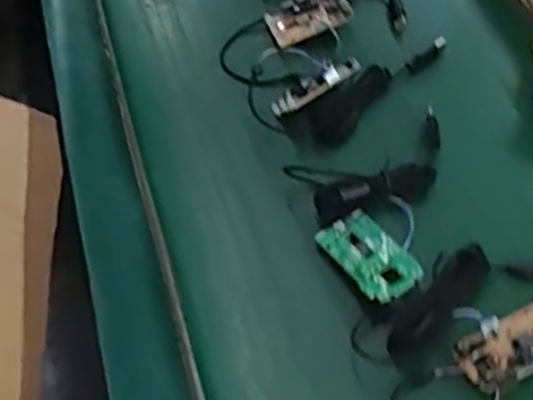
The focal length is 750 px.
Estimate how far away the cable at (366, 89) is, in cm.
67.1
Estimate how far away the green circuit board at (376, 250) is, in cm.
55.0
